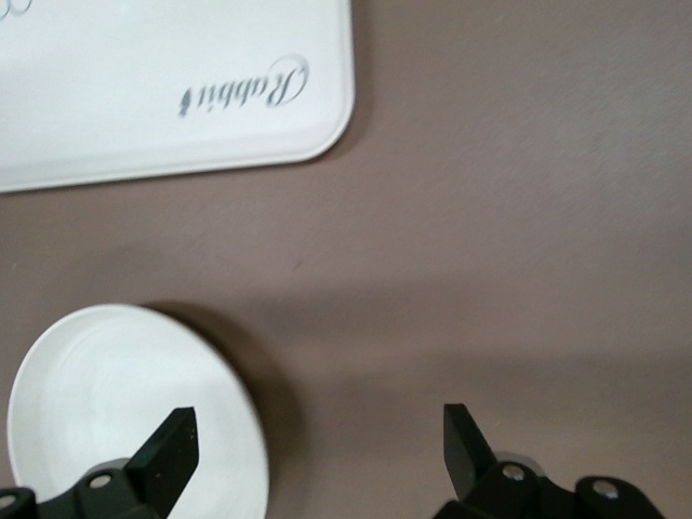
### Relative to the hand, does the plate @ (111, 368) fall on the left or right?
left

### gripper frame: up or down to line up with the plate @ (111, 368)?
down

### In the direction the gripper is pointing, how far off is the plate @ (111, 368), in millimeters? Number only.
117

